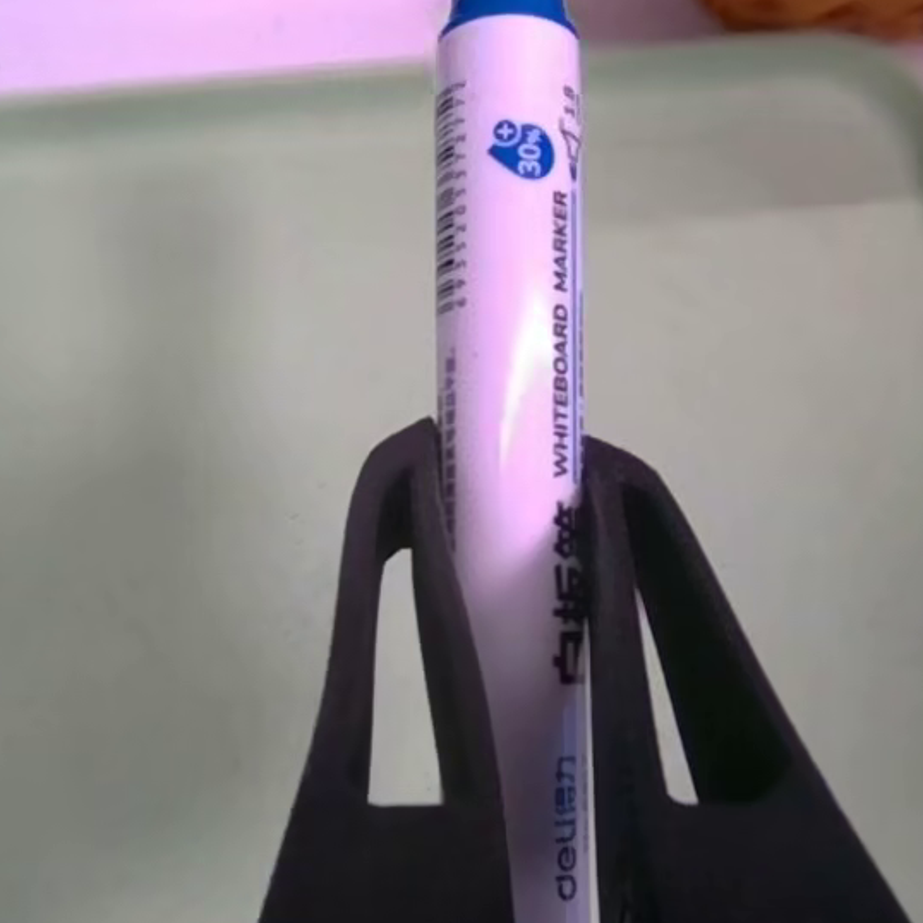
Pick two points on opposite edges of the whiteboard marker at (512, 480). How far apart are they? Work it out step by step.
Actual size: about 1.4 cm
Edge pixels: (446, 482), (580, 479)
Size in pixels = sqrt((580 - 446)^2 + (482 - 479)^2) = 134 px
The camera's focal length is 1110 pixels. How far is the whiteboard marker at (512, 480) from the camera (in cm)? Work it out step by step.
Depth = focal length * actual size / size in pixels = 1110 * 1.4 / 134 = 11.6 cm
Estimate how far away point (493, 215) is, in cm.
11.9
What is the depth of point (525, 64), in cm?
12.0
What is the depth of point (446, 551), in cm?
11.1
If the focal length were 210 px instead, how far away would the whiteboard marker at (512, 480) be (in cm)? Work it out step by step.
Depth = focal length * actual size / size in pixels = 210 * 1.4 / 134 = 2.2 cm
